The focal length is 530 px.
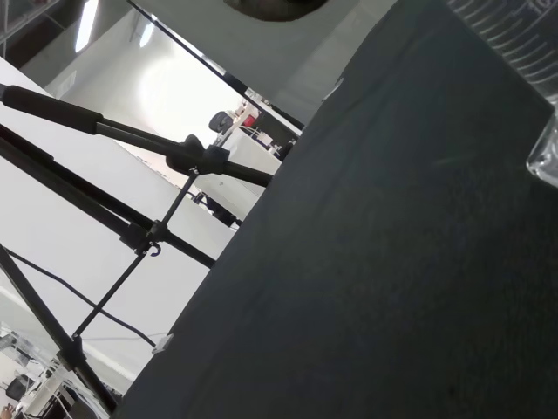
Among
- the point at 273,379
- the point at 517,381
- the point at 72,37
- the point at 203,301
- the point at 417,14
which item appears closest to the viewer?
the point at 517,381

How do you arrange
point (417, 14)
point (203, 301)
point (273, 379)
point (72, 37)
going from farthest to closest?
point (72, 37) → point (417, 14) → point (203, 301) → point (273, 379)

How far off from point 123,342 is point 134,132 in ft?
5.225

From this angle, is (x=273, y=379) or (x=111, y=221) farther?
(x=111, y=221)

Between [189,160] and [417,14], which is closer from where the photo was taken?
[417,14]

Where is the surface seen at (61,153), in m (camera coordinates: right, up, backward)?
(-0.914, 0.238, -2.231)

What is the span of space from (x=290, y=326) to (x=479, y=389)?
142 millimetres

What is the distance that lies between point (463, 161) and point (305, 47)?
71.62 inches

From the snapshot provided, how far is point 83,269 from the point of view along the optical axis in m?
2.005

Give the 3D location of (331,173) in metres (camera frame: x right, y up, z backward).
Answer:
(0.039, 0.029, -0.410)

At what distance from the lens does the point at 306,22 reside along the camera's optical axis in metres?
1.850

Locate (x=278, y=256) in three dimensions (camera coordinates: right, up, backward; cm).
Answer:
(-0.2, -3.2, -37.5)

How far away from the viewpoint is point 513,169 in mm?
182

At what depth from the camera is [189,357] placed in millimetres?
397

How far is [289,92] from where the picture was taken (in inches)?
85.49

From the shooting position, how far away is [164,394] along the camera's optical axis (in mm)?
387

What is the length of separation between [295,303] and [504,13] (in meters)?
0.186

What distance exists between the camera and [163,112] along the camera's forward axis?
6.376m

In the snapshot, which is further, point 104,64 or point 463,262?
point 104,64

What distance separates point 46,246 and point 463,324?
6.677ft

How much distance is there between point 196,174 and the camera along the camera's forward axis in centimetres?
72.4

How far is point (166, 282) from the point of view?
221.6 centimetres

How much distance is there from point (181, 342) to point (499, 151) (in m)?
0.333
